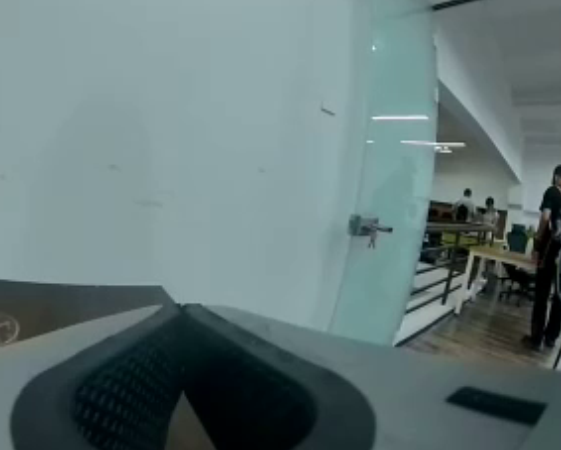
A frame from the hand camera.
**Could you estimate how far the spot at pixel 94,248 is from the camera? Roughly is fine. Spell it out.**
sixty-nine centimetres

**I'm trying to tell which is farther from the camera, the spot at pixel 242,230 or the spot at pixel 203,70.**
the spot at pixel 242,230

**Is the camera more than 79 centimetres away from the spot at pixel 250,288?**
yes

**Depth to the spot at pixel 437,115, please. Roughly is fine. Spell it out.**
one hundred ninety-three centimetres

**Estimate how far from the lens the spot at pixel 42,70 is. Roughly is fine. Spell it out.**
forty-eight centimetres

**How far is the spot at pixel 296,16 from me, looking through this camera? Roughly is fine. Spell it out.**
one hundred two centimetres

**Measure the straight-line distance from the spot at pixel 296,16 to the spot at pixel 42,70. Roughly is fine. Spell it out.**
ninety-five centimetres

